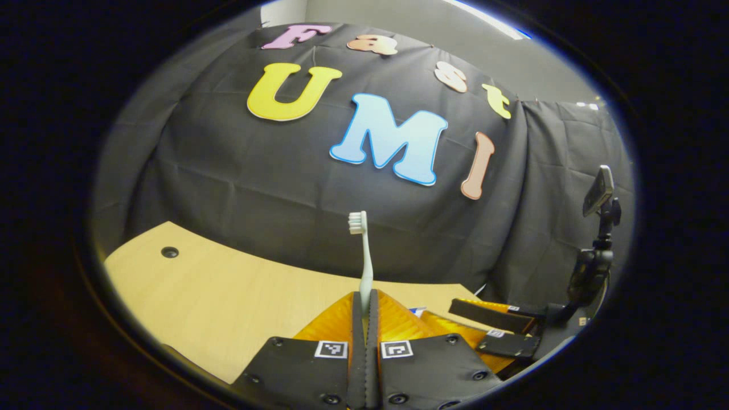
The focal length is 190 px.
### depth check: the surface at column 388, row 319 vs the surface at column 254, row 206, which is farther
surface at column 254, row 206

### The surface at column 328, row 156 and the surface at column 504, row 224: which is further from the camera?
surface at column 504, row 224

### Can you tell me whether the surface at column 498, row 147 or the surface at column 316, row 306 is closer to the camera?
surface at column 316, row 306

### What's the distance to the surface at column 384, row 172 from the camera position in inches?
26

### So how far is the surface at column 316, row 306 from the surface at column 328, row 156 in inches?
21

### The surface at column 504, row 224 to the surface at column 384, row 172, how far in inches?
30

